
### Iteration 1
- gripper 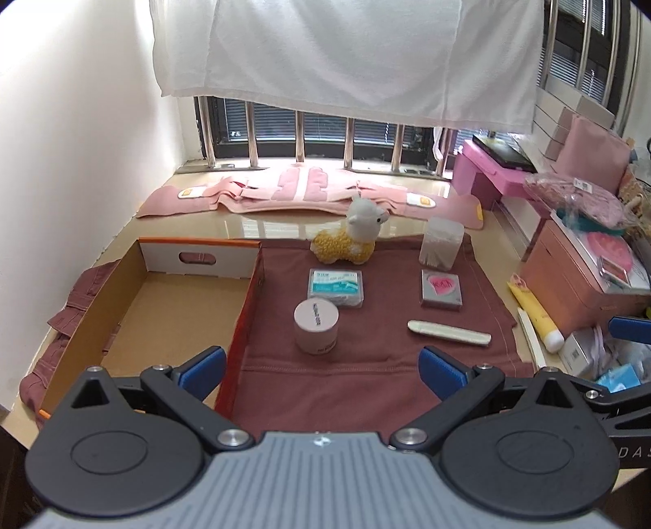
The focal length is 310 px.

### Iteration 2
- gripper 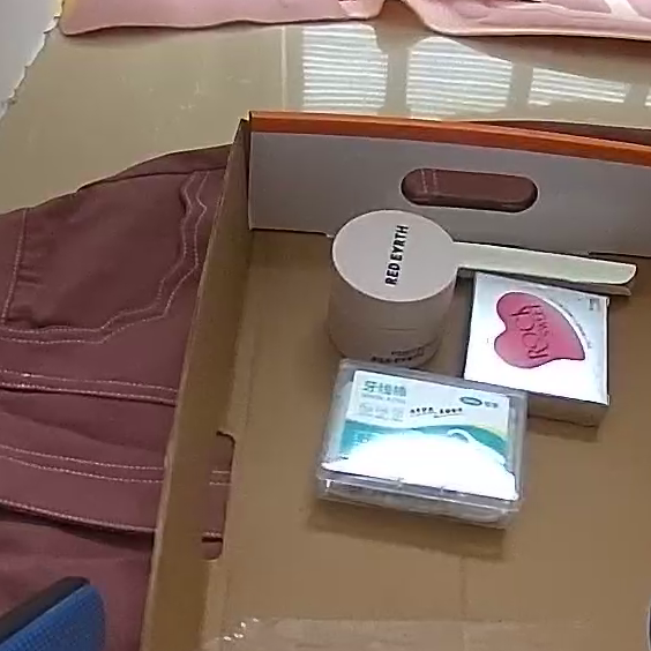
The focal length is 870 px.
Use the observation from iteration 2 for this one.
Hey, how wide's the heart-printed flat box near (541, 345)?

2.5 inches.

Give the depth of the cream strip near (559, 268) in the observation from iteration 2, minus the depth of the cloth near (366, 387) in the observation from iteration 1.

2.7 inches.

